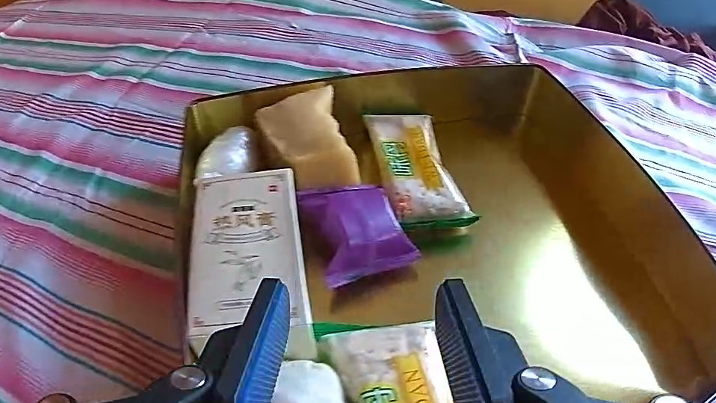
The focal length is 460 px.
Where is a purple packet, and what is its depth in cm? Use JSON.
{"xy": [361, 234], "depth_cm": 23.6}
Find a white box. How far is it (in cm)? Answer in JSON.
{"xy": [249, 245], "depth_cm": 20.3}
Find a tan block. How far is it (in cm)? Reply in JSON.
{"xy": [306, 136], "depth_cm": 26.8}
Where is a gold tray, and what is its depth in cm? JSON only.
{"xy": [619, 200], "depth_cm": 28.1}
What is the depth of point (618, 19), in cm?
66.2
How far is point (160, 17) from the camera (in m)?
0.495
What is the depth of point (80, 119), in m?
0.348
